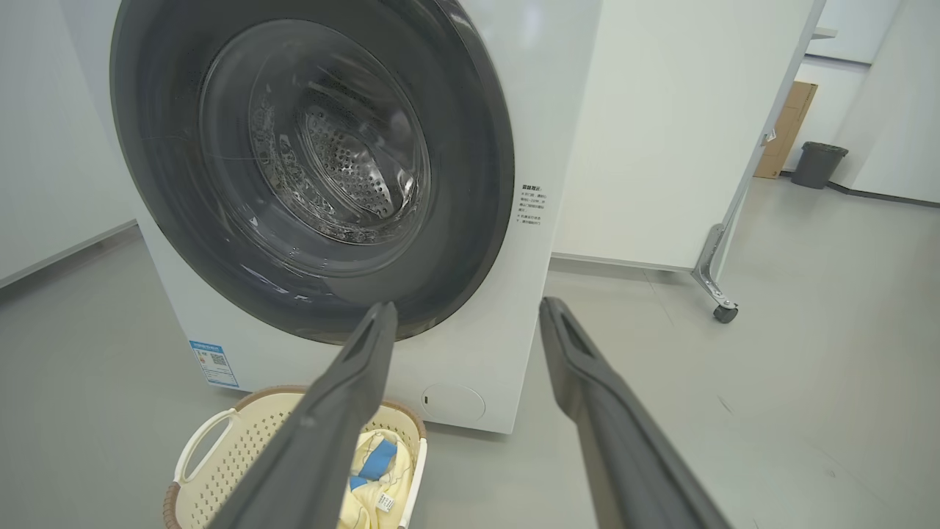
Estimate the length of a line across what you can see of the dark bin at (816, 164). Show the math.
True size ≈ 24.0 cm
Edges: (800, 158), (833, 171)
Apparent size = √((833 − 800)² + (171 − 158)²) = 35 px
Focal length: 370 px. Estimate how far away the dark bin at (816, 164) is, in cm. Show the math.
Distance = focal length × true size / apparent size = 370 × 24.0 / 35 = 253.7 cm
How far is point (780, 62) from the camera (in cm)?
87.0
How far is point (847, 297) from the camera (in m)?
1.204
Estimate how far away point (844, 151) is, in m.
2.537
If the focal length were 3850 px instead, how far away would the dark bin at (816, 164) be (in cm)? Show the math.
Distance = focal length × true size / apparent size = 3850 × 24.0 / 35 = 2640.0 cm
